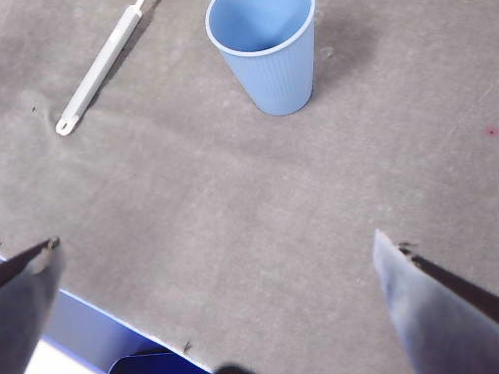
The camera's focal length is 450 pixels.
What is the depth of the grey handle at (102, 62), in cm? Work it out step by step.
Physical span: about 16.5 cm
Opposite edges: (60, 133), (136, 7)
Span in pixels = sqrt((136 - 60)^2 + (133 - 7)^2) = 147 px
Depth = focal length * physical span / span in pixels = 450 * 16.5 / 147 = 50.5 cm
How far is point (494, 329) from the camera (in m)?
0.075
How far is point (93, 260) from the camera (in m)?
0.407
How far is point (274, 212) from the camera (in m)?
0.379
